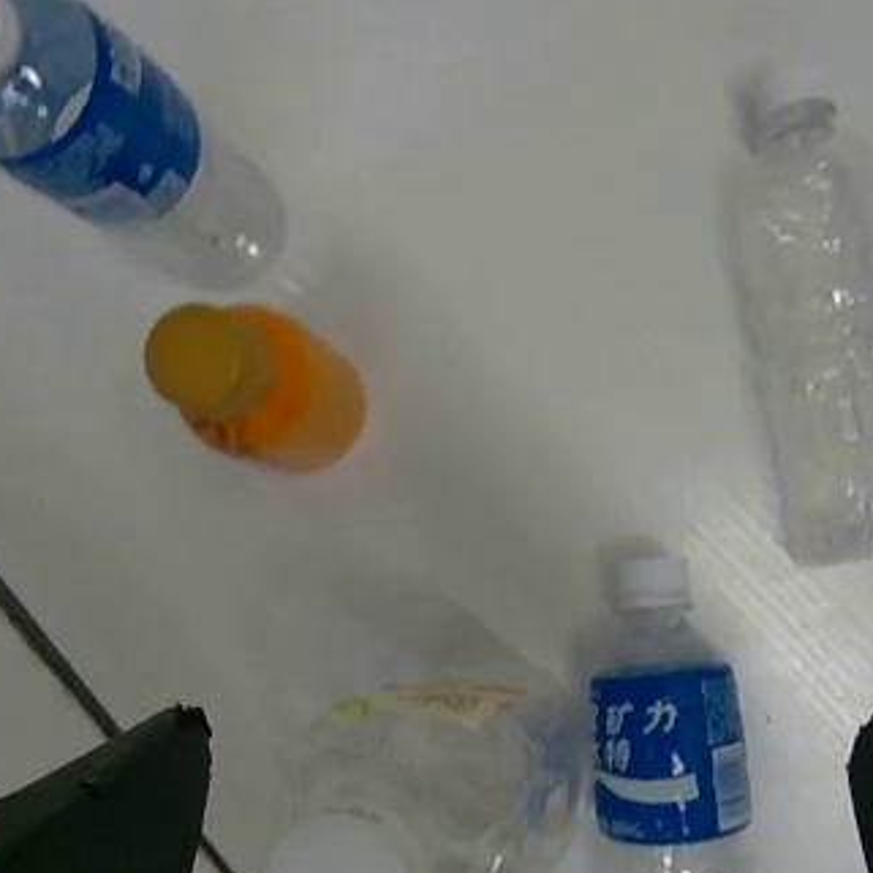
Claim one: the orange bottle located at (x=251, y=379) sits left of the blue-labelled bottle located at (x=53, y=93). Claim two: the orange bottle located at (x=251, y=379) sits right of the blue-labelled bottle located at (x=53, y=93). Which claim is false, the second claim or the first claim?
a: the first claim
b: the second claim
a
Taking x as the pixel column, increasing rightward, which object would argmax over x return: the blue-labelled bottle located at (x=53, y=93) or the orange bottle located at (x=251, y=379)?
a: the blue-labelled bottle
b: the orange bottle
b
